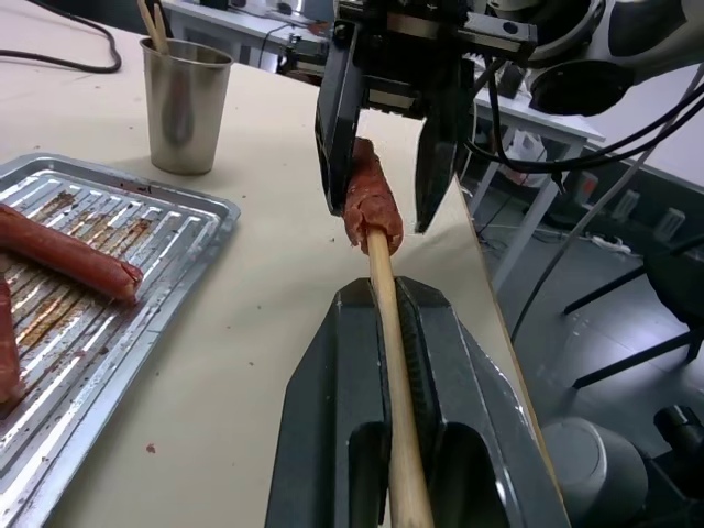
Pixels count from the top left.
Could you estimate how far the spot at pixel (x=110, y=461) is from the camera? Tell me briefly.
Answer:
Around 145 millimetres.
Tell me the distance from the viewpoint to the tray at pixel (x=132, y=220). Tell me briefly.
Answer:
Somewhere near 263 millimetres.
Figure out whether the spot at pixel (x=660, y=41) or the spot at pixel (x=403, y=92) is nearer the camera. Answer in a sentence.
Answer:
I'd say the spot at pixel (x=403, y=92).
